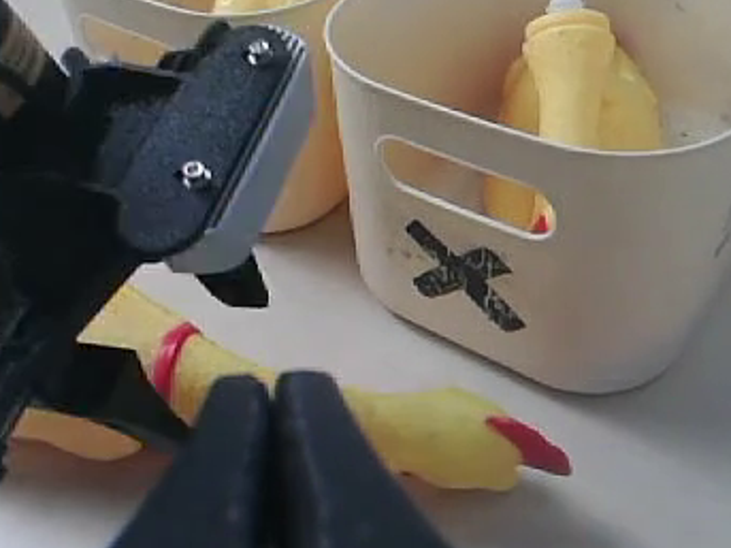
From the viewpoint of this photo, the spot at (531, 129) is 20.4 in away.
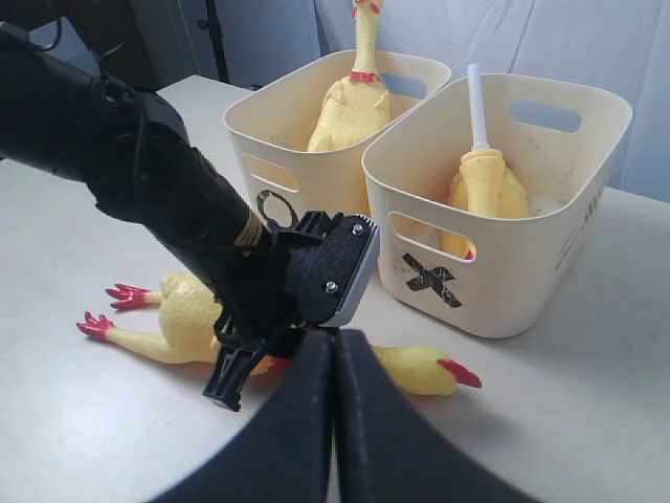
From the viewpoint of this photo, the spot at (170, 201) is 10.8 in away.
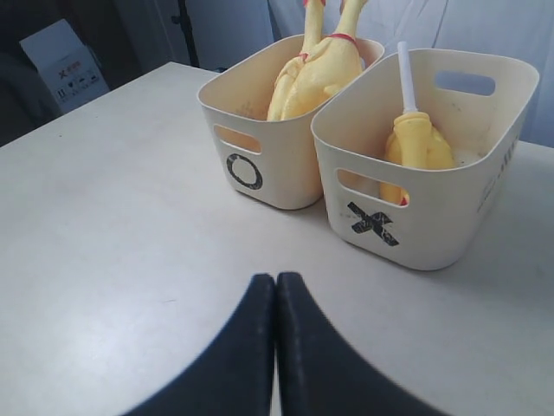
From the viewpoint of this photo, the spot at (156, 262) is 20.6 in away.
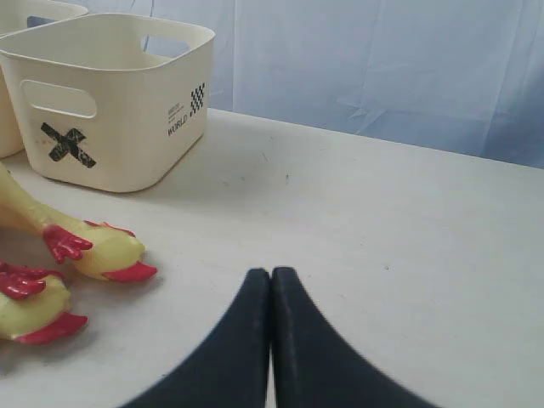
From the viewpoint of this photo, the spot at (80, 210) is 16.8 in away.
